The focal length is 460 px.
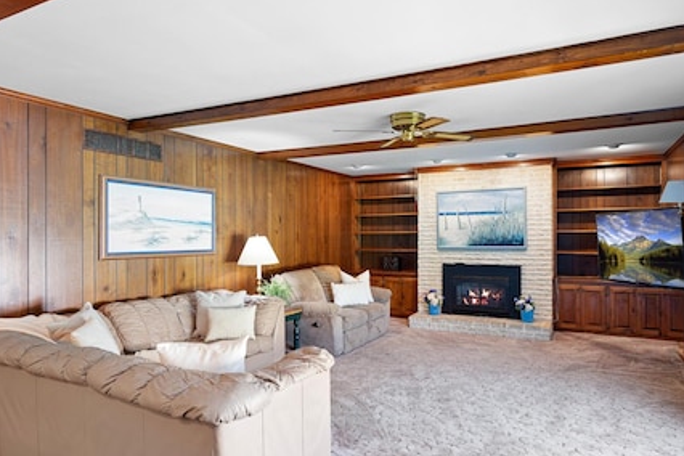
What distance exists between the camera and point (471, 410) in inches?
141

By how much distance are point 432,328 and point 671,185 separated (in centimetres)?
354

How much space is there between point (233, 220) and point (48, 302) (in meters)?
2.21

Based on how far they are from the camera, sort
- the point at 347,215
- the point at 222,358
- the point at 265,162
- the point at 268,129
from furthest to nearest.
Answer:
1. the point at 347,215
2. the point at 265,162
3. the point at 268,129
4. the point at 222,358

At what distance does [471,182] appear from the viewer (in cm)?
692

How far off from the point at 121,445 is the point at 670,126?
5.05 metres

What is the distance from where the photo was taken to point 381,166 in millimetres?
7093

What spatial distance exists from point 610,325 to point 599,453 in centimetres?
377

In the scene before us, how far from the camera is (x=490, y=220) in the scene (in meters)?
6.75

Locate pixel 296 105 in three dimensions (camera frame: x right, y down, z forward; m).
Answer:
(-0.34, -0.92, 3.48)

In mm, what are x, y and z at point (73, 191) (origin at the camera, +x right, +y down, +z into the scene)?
(-2188, -292, 3828)

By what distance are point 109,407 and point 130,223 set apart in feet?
7.90

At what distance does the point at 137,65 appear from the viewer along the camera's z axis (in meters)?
2.88

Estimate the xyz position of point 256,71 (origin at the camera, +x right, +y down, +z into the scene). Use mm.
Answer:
(-546, -999, 2981)

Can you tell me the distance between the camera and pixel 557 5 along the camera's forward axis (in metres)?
2.10

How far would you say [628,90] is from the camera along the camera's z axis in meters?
3.31

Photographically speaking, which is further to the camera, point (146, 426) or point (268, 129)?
point (268, 129)

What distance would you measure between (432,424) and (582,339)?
11.5ft

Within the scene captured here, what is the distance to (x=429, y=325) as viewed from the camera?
671 centimetres

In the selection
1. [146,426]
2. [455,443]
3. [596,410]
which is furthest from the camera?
[596,410]

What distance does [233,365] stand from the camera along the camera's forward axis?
254 cm

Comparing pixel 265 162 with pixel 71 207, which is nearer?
pixel 71 207

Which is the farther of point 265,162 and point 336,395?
point 265,162
